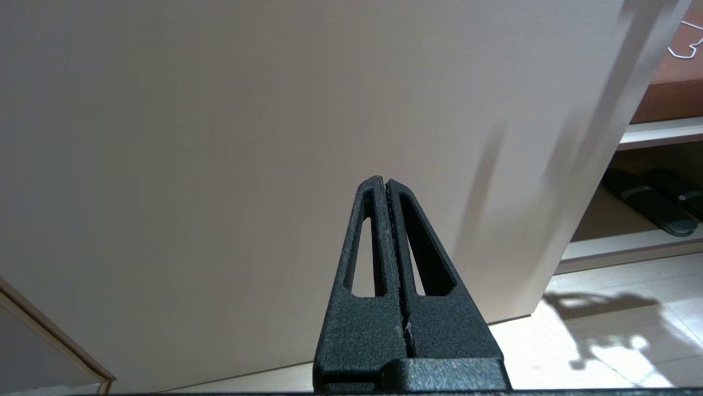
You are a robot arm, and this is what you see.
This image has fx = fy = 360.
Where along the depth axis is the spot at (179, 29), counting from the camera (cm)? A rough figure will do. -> approx. 35 centimetres
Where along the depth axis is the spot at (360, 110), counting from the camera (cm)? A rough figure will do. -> approx. 44 centimetres
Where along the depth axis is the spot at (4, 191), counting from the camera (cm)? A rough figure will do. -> approx. 43 centimetres
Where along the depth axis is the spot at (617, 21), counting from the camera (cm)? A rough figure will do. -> approx. 42 centimetres
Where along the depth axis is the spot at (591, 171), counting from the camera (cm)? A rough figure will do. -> approx. 58 centimetres
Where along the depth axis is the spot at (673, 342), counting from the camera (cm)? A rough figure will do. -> approx. 82 centimetres
